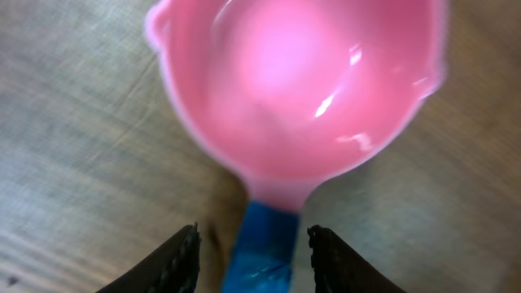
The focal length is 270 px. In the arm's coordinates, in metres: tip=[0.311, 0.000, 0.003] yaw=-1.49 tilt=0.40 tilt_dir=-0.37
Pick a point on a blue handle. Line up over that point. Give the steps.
Blue handle: pixel (259, 268)
Spot straight below the gripper: (258, 240)
Gap right in the picture ≈ -0.001 m
Gap up in the picture ≈ -0.005 m
Picture right, in the arm's axes = (cos(yaw), sin(yaw)) = (cos(-1.49), sin(-1.49)) = (0.081, -0.997)
Picture up, in the arm's axes = (-sin(yaw), cos(yaw)) = (0.997, 0.081)
Move = gap right × picture right + gap up × picture up = -0.001 × (0.081, -0.997) + (-0.005) × (0.997, 0.081) = (-0.005, 0.001) m
New position = tip + move = (0.311, 0.000) + (-0.005, 0.001) = (0.306, 0.001) m
Distance to move = √((-0.005)² + 0.001²) = 0.005 m
Lined up already (within 0.02 m)? 0.005 < 0.02, so yes
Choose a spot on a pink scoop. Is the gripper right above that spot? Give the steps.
Pink scoop: pixel (301, 77)
Spot straight below the gripper: (258, 240)
Gap right in the picture ≈ 0.017 m
Gap up in the picture ≈ 0.060 m
Picture right, in the arm's axes = (cos(yaw), sin(yaw)) = (cos(-1.49), sin(-1.49)) = (0.081, -0.997)
Picture up, in the arm's axes = (-sin(yaw), cos(yaw)) = (0.997, 0.081)
Move = gap right × picture right + gap up × picture up = 0.017 × (0.081, -0.997) + 0.060 × (0.997, 0.081) = (0.061, -0.012) m
New position = tip + move = (0.311, 0.000) + (0.061, -0.012) = (0.372, -0.012) m
Distance to move = √(0.061² + (-0.012)²) = 0.062 m
Lined up (within 0.02 m)? 0.062 ≥ 0.02, so no
